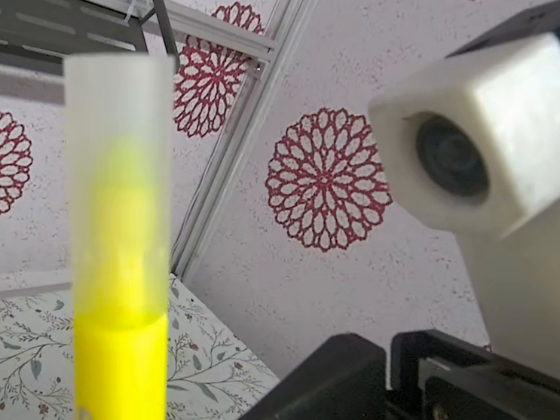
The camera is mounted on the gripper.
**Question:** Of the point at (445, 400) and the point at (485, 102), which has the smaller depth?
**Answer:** point at (485, 102)

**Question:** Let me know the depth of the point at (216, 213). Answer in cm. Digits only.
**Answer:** 95.4

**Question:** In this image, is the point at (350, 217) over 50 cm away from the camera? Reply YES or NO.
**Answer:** YES.

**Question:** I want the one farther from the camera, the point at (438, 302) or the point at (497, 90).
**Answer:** point at (438, 302)

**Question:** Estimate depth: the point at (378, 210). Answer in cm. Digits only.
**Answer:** 81.8

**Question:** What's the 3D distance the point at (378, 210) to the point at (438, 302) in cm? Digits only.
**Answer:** 14.2

